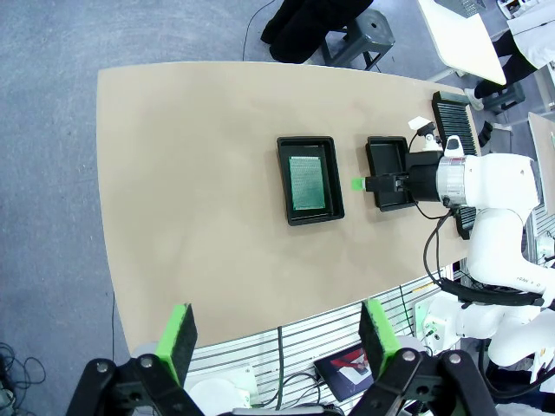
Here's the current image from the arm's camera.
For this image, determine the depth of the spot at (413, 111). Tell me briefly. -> It's roughly 85.3 centimetres from the lens.
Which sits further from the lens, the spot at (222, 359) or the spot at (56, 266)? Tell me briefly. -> My answer is the spot at (56, 266).
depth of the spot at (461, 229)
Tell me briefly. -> The depth is 87.2 centimetres.
